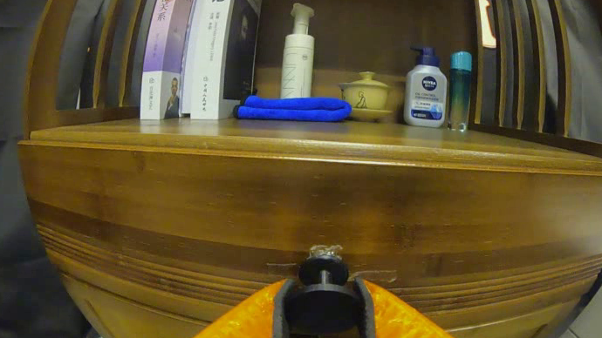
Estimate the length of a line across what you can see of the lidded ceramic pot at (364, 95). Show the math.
Real span ~ 6.7 cm
Edge pixels: (342, 97), (388, 95)
Apparent span = sqrt((388 - 342)**2 + (97 - 95)**2) = 46 px
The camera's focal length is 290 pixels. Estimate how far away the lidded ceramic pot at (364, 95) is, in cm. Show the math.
Depth = focal length * real span / apparent span = 290 * 6.7 / 46 = 42.2 cm
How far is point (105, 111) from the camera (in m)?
0.252
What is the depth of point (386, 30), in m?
0.452
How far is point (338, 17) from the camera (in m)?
0.445
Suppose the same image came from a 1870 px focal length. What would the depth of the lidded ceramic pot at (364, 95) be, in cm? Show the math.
Depth = focal length * real span / apparent span = 1870 * 6.7 / 46 = 272.4 cm
